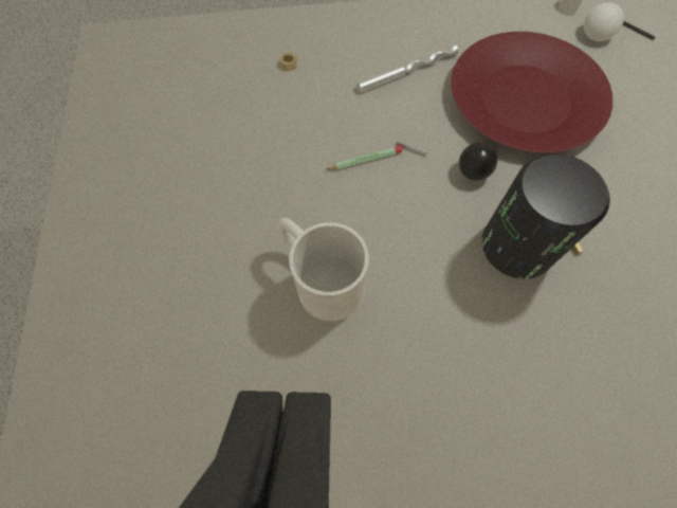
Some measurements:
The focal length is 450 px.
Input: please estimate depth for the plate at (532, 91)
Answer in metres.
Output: 0.537
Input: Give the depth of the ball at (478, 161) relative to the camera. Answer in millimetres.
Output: 460
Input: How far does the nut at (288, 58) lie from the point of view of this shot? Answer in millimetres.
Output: 566
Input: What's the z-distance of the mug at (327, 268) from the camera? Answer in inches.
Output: 17.7
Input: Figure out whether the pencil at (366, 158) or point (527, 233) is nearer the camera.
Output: point (527, 233)
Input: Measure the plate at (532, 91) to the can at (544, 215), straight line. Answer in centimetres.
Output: 25.9
